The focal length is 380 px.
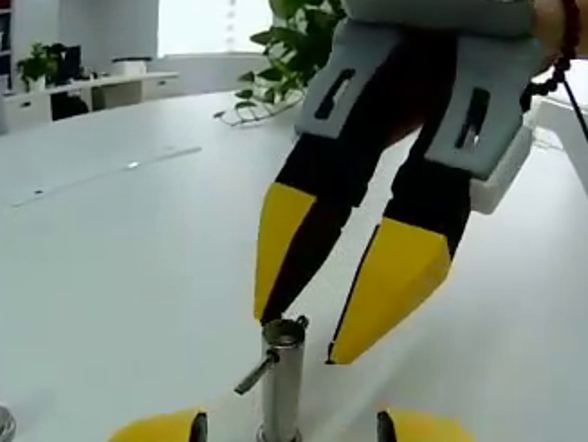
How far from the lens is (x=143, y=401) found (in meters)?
0.152

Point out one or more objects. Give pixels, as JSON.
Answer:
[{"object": "thin cotter pin", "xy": [255, 376]}]

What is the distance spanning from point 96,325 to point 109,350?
0.081 feet

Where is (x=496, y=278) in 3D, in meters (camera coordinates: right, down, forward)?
(0.160, 0.043, 0.270)

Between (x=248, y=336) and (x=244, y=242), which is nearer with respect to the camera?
(x=248, y=336)

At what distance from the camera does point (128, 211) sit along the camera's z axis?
34.2 centimetres

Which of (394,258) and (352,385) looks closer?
(394,258)

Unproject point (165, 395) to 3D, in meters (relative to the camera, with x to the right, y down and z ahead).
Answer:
(-0.060, 0.081, 0.157)

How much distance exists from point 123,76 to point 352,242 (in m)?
3.345

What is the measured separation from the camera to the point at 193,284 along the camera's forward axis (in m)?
0.243

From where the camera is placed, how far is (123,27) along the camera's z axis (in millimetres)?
4136

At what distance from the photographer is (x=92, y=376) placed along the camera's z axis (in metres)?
0.161

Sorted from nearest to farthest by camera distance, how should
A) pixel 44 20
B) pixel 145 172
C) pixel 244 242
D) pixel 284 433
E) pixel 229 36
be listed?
pixel 284 433 < pixel 244 242 < pixel 145 172 < pixel 229 36 < pixel 44 20

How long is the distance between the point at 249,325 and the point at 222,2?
12.155ft

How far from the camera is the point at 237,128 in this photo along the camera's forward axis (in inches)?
27.77

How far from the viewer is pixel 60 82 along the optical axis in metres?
2.811

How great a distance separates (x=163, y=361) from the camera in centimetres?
17.8

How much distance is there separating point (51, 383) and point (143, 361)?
0.170ft
